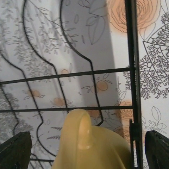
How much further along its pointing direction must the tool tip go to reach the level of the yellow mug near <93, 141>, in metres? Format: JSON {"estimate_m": 0.02}
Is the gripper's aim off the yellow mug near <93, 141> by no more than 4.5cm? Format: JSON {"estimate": true}
